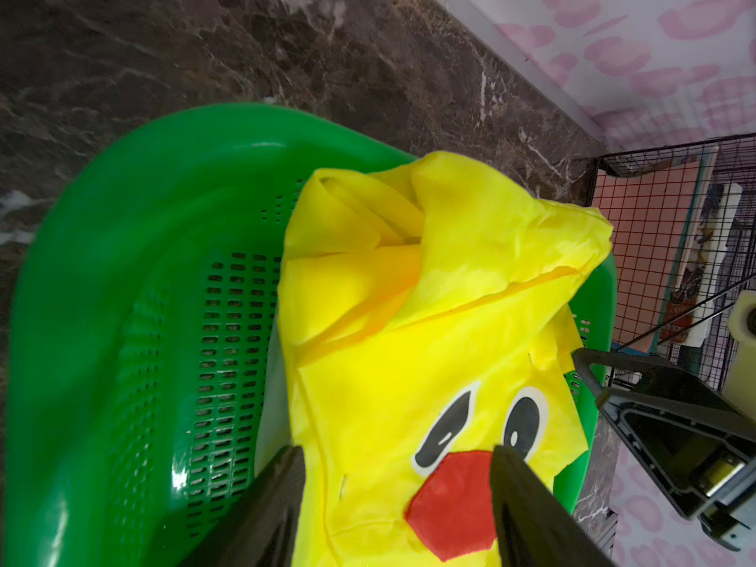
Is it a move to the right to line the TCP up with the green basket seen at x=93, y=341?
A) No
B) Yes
A) No
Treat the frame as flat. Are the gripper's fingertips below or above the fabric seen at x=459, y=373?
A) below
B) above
A) below
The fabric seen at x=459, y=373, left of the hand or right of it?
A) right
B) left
A) right
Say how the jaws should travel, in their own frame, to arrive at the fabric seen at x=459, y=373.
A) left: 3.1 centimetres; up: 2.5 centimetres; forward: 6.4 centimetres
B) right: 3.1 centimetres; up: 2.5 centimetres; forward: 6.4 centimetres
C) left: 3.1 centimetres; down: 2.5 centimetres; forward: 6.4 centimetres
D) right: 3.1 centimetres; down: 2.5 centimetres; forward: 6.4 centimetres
D) right: 3.1 centimetres; down: 2.5 centimetres; forward: 6.4 centimetres
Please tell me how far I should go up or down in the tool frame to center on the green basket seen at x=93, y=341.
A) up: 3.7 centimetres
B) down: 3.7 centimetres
A) up: 3.7 centimetres
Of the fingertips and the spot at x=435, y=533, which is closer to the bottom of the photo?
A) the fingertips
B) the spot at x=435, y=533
B) the spot at x=435, y=533
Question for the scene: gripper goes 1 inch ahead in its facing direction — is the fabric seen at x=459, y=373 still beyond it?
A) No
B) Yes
B) Yes
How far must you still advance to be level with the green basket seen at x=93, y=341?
0.7 centimetres.
